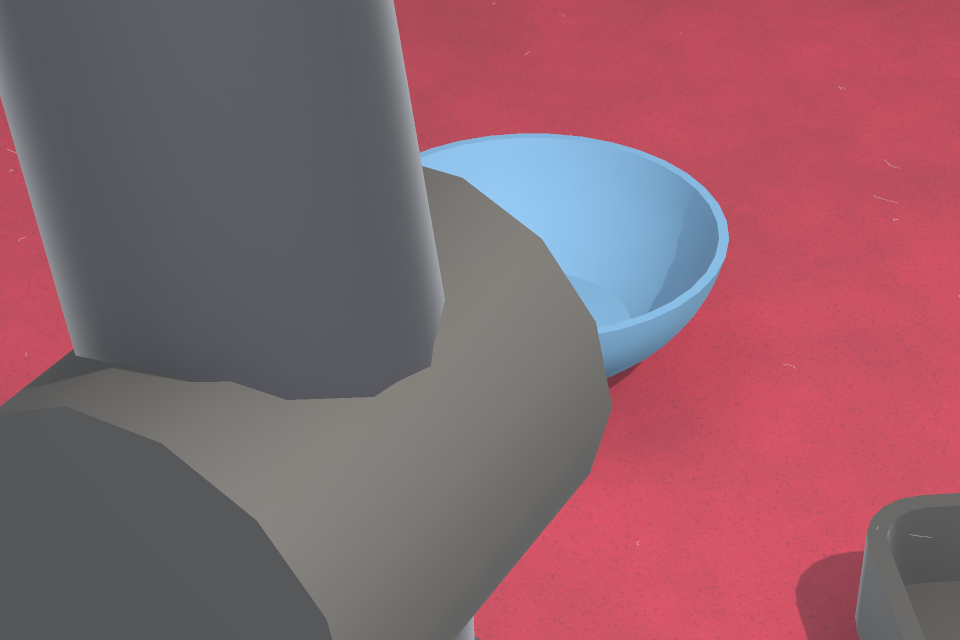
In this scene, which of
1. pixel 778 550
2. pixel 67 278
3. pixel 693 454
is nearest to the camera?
pixel 67 278

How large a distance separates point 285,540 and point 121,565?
38 mm

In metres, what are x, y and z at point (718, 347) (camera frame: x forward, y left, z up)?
(0.594, -0.074, -0.009)

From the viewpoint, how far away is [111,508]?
31.2 centimetres

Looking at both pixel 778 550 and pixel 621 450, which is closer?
pixel 778 550

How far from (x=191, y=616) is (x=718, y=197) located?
38.8 cm

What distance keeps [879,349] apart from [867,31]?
226mm

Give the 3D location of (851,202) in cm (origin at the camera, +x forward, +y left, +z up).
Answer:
(66.5, -13.0, 4.1)

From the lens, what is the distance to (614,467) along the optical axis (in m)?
0.55

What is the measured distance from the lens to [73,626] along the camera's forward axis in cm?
33.7

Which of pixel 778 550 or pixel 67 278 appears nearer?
pixel 67 278

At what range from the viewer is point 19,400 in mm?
317

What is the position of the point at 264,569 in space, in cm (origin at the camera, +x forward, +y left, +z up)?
(30.0, 3.4, -3.9)

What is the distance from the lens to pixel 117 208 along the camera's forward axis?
296 mm

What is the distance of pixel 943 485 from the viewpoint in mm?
538

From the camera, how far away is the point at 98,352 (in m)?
0.32

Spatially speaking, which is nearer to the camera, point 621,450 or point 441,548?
point 441,548

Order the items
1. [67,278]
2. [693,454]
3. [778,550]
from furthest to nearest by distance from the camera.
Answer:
[693,454] > [778,550] > [67,278]

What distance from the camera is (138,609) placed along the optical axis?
1.061ft

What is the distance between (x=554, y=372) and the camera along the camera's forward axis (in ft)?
1.16

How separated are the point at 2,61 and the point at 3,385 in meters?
0.30

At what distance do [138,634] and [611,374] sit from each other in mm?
254

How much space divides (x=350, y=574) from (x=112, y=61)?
0.09 m
